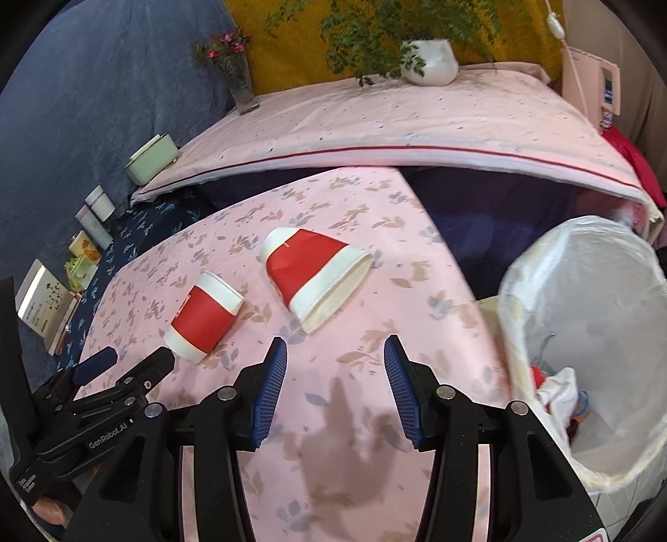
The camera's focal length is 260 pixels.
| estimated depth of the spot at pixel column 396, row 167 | 13.7 in |
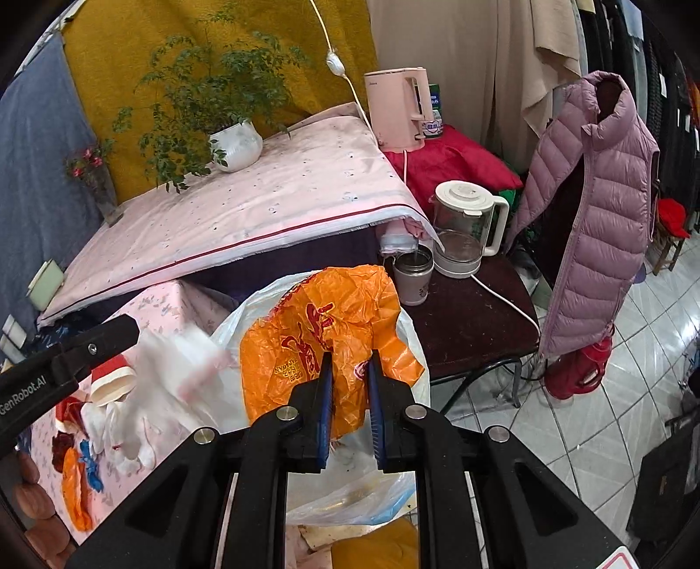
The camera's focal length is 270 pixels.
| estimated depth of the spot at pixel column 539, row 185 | 20.7 in |
